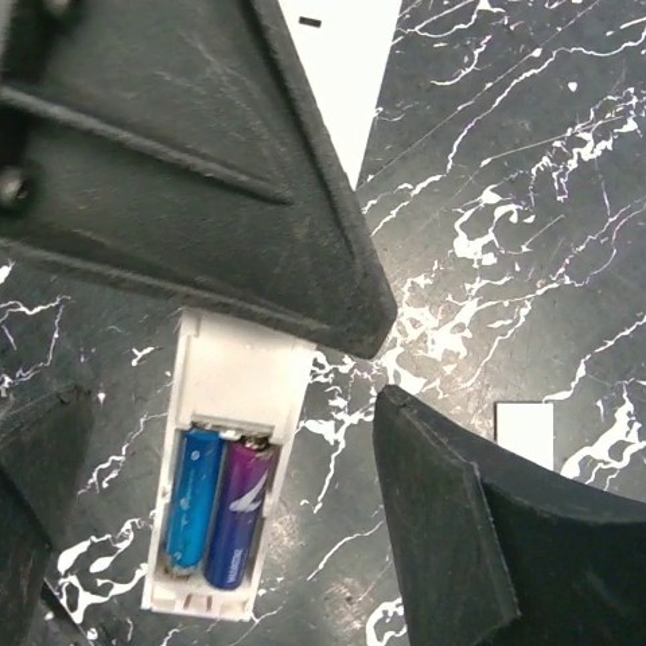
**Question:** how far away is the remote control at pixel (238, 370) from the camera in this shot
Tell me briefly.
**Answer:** Around 12.4 cm.

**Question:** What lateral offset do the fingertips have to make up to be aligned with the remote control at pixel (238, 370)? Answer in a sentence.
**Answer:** It comes to 0.4 cm right.

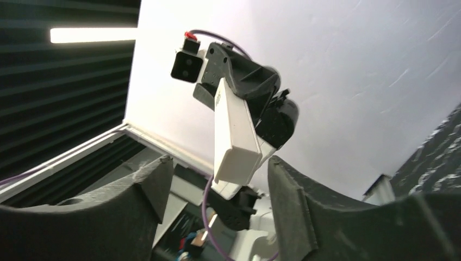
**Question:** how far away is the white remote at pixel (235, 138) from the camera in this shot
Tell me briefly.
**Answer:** Around 15.5 cm.

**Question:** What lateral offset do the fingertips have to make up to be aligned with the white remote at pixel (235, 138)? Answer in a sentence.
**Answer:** It comes to 1.1 cm right.

